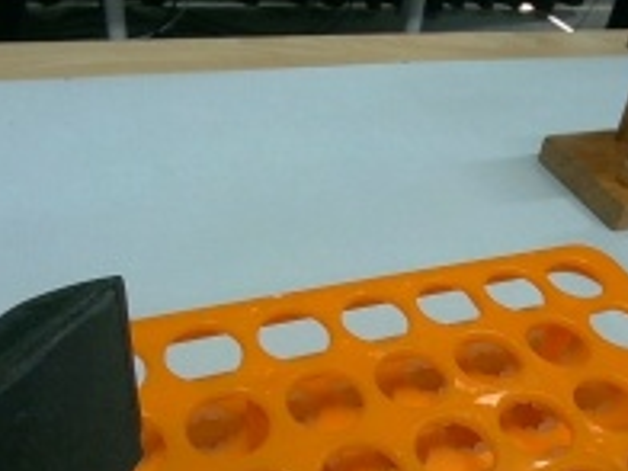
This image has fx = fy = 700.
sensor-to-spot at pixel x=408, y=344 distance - 175 mm.
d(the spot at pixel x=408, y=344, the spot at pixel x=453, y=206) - 158 mm.
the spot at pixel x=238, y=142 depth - 352 mm.
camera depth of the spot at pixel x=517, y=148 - 375 mm.
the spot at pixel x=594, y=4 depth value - 2681 mm.
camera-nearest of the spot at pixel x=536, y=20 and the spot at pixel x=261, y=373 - The spot at pixel x=261, y=373.
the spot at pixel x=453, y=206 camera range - 322 mm.
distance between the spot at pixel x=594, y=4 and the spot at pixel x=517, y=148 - 2660 mm.
